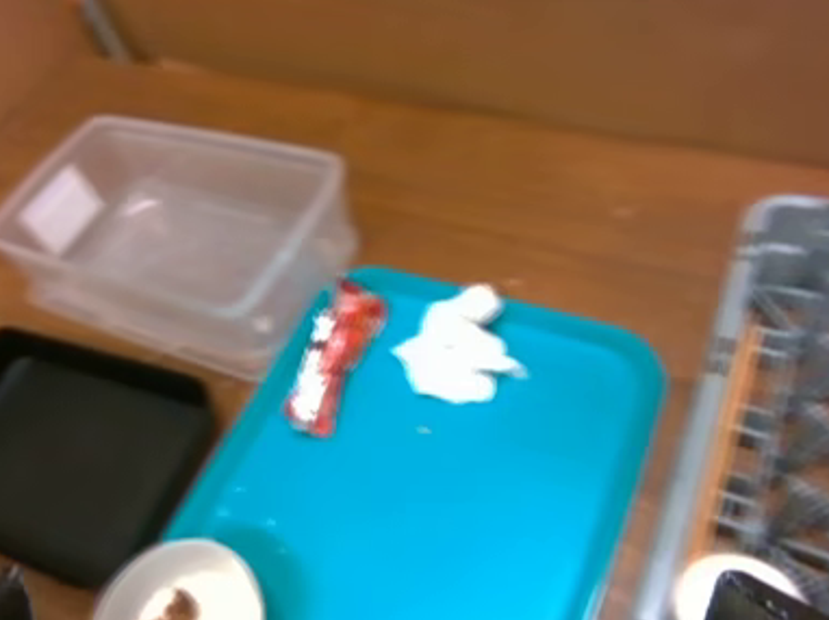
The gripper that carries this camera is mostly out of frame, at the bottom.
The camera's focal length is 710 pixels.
Q1. What's the forward offset of the small white bowl near column 181, row 558 from the fingertips along the tool axis? No need to be exact.
A1. Approximately 32 cm.

Q2. sideways move needed to align with the small white bowl near column 181, row 558? No need to be exact.
A2. 13 cm to the left.

